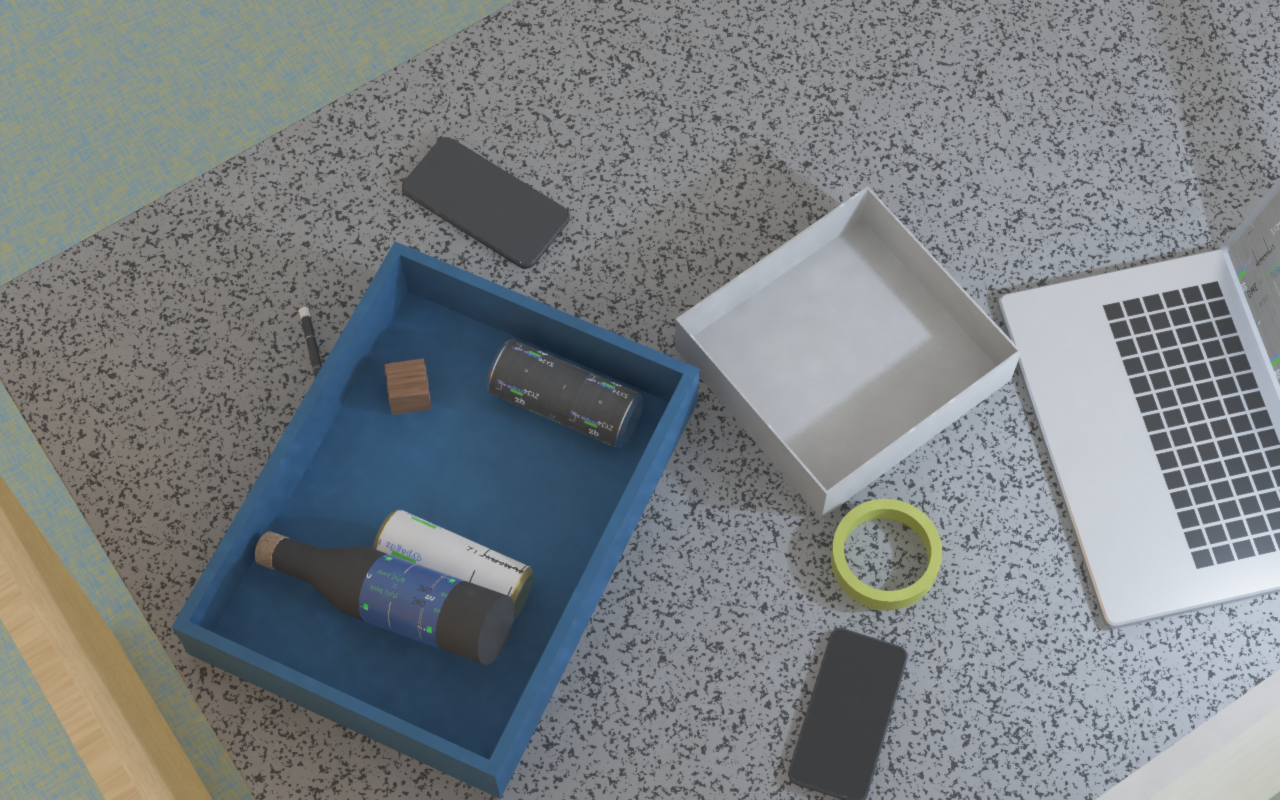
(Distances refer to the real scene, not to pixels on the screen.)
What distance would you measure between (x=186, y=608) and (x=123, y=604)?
1049 mm

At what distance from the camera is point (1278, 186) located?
1905 mm

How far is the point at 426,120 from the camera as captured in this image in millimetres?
2079

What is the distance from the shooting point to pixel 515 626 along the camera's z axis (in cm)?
186.7

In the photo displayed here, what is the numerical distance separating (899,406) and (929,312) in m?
0.10

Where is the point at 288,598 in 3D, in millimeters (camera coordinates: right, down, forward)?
(-305, 172, 1878)

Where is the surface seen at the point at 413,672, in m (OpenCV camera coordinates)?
(-0.194, 0.233, 1.850)

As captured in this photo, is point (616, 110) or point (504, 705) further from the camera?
point (616, 110)

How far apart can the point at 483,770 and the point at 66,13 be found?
1.82m

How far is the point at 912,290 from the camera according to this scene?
200.1cm

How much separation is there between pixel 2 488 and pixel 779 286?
80.8cm

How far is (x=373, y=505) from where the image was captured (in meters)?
1.91

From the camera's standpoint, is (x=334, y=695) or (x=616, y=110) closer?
(x=334, y=695)

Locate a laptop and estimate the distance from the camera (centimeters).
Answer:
[1164,420], 193.7 centimeters

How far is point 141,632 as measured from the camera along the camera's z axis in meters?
2.79

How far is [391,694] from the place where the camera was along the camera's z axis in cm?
184.2

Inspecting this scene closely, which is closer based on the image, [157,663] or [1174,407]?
[1174,407]

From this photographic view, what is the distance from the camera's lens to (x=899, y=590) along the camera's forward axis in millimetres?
1858

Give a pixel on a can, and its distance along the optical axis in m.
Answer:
[453, 556], 1.837 m
